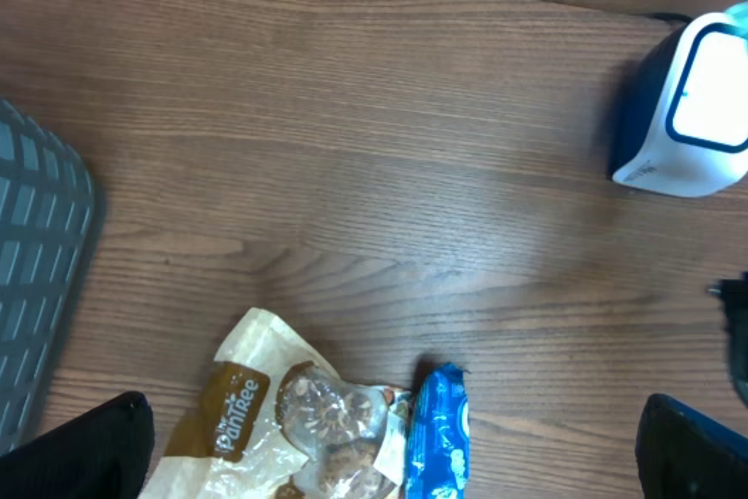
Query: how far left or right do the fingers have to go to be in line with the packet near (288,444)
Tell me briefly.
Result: 7.7 centimeters left, more or less.
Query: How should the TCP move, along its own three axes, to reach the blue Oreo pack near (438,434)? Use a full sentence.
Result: It's 3.8 centimeters right, 20.4 centimeters down and 18.4 centimeters forward in the gripper's frame.
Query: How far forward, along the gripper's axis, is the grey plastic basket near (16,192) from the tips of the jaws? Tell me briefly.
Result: Looks like 18.6 centimeters.
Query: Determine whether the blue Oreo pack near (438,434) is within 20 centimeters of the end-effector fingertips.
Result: no
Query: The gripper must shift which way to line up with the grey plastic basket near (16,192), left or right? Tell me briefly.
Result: Should be left.
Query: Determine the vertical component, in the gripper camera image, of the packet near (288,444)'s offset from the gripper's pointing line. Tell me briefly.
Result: Offset is 21.0 centimeters down.
